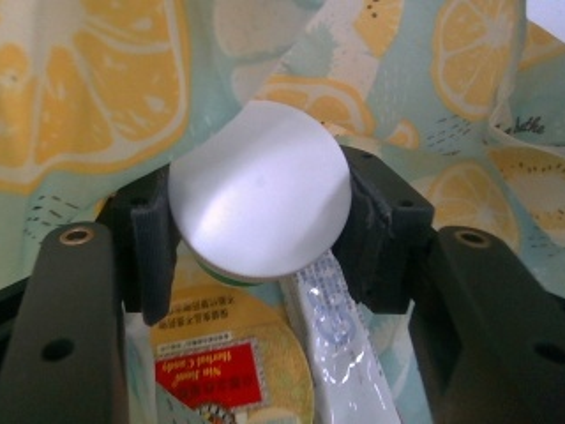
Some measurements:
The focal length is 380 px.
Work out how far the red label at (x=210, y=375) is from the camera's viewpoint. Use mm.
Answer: 125
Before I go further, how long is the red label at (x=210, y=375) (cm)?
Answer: 3.0
